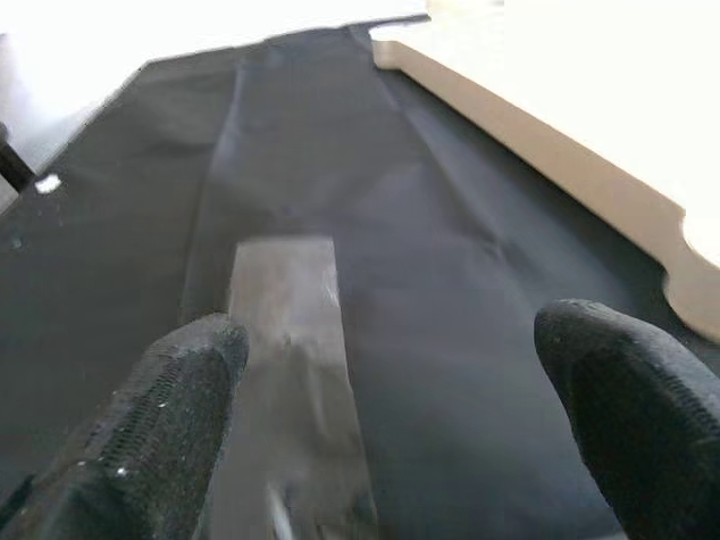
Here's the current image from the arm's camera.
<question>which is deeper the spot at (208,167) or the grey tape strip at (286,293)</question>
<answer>Of the pair the spot at (208,167) and the grey tape strip at (286,293), the one farther out is the spot at (208,167).</answer>
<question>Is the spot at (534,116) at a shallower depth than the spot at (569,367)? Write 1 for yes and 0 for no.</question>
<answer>0</answer>
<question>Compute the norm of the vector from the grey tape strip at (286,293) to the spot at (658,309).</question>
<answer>The straight-line distance between the grey tape strip at (286,293) and the spot at (658,309) is 6.7 inches.</answer>
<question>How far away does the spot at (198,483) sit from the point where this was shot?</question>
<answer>From where the picture was taken, the spot at (198,483) is about 2.9 inches away.</answer>
